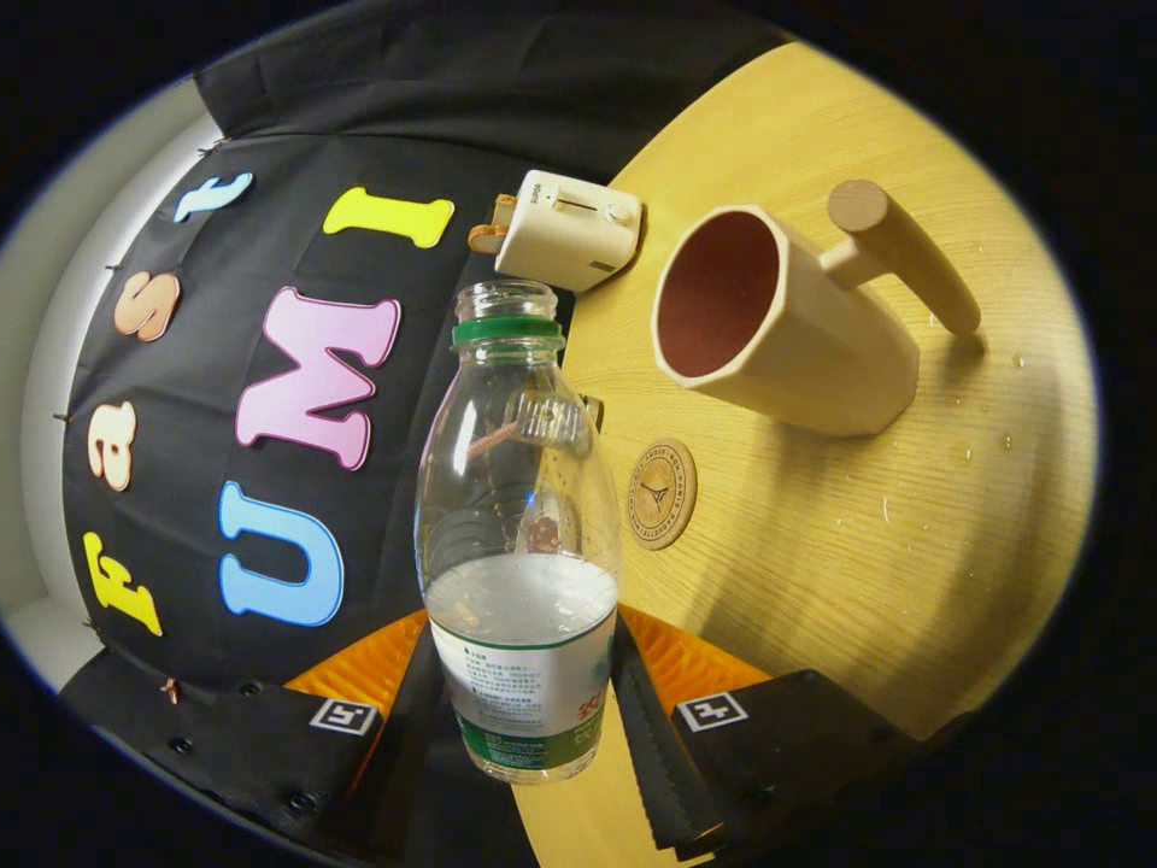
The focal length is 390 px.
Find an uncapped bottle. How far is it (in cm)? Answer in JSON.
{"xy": [521, 543], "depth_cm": 9.3}
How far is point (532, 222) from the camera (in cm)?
37.8
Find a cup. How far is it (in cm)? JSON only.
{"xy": [774, 326], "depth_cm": 9.7}
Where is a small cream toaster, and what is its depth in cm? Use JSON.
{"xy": [567, 229], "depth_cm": 38.4}
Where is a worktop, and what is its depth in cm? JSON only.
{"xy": [834, 543], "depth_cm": 15.2}
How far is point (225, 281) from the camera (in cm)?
60.4
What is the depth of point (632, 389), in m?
0.426
